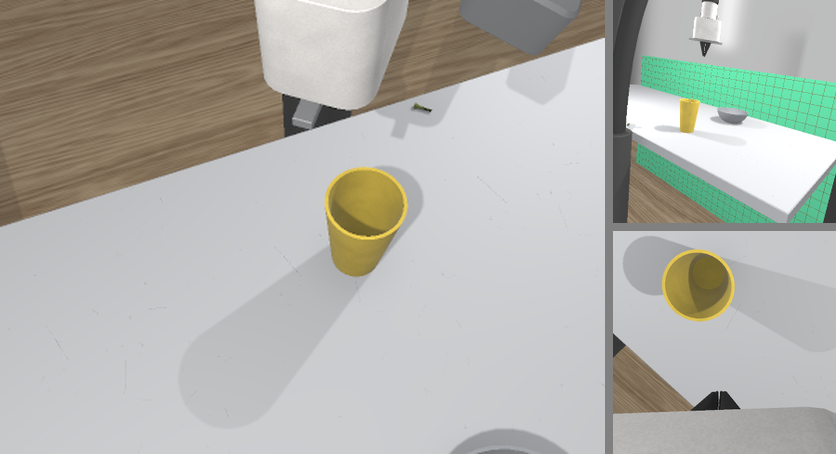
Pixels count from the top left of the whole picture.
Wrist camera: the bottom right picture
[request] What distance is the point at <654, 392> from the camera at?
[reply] about 126.7 centimetres
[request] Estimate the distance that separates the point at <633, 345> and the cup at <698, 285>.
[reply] about 13.2 centimetres
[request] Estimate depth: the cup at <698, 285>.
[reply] about 37.6 centimetres
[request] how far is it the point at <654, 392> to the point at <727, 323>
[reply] about 95.3 centimetres
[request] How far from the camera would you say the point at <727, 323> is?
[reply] about 39.9 centimetres
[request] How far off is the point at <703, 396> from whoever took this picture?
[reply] about 44.2 centimetres
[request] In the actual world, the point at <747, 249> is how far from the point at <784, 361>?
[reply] about 17.1 centimetres
